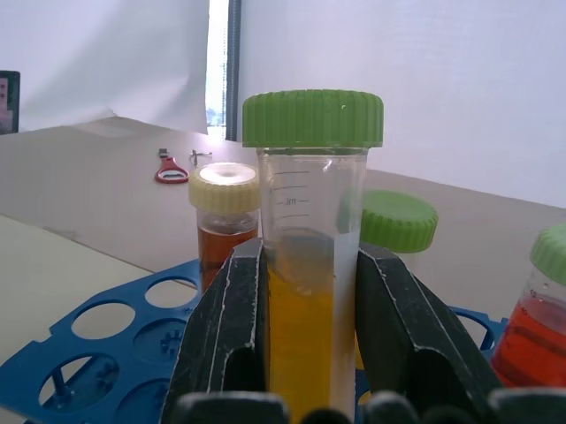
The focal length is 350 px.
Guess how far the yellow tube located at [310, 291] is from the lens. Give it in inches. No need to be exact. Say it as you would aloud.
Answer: Three inches.
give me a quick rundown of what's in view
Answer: A dark two-fingered gripper is holding a clear tube with a green lid and yellow-orange liquid inside. Behind it are a blue rack with round holes and other containers, including one with a cream lid and one with red liquid. A small red-handled tool lies further back on the pale surface, with white panels behind.
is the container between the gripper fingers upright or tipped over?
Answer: upright
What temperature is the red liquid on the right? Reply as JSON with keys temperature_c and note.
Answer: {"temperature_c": null, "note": "can't tell the liquid's temperature from a photo"}
